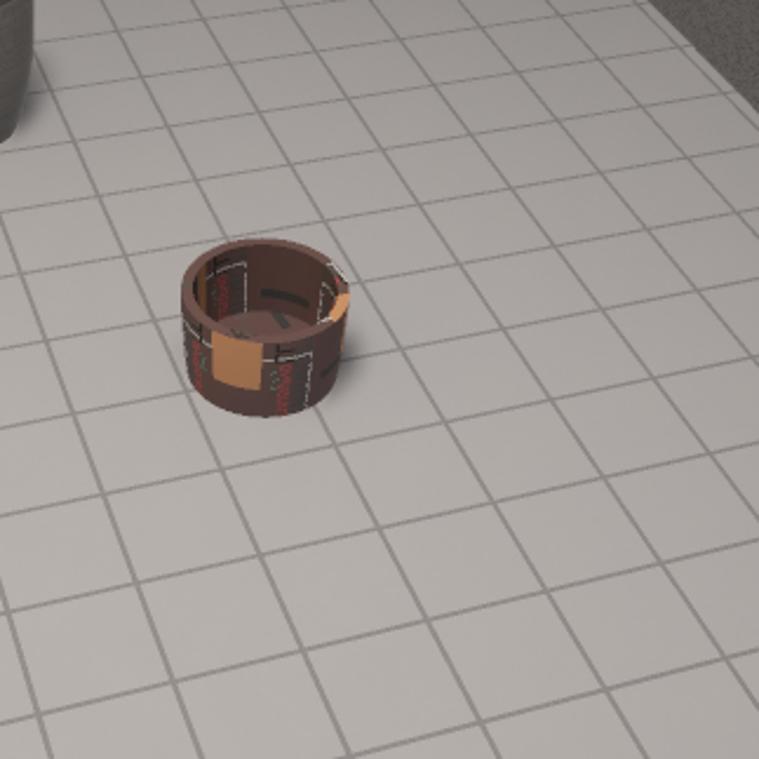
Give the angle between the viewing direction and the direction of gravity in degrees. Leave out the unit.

49

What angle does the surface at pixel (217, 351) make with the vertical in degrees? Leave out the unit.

2

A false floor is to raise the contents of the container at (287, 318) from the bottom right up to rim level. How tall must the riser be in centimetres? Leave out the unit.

3.5

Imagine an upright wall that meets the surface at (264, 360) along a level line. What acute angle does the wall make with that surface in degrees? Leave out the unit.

2

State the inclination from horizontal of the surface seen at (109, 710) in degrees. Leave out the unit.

0

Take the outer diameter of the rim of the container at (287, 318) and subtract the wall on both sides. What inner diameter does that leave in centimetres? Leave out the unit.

5.9

